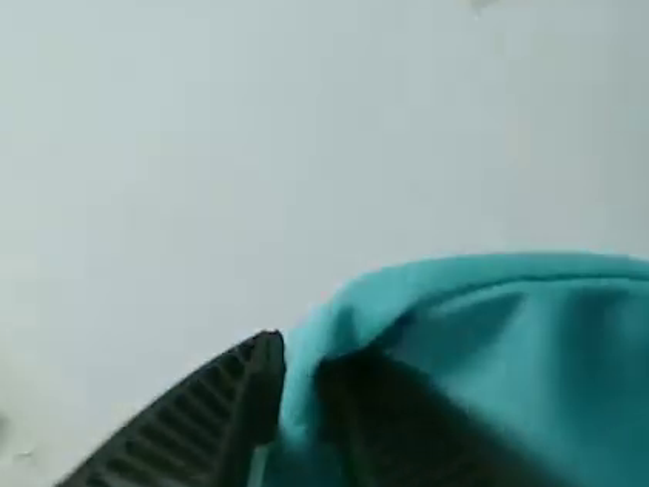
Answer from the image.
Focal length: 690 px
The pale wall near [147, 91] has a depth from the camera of 56 centimeters.
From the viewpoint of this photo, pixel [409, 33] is 55 centimeters away.
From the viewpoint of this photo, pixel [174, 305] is 61 centimeters away.
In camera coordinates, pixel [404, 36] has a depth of 55 centimeters.
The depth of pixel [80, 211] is 59 centimeters.
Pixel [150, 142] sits 57 centimeters from the camera.
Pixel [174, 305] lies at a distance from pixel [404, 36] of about 30 centimeters.
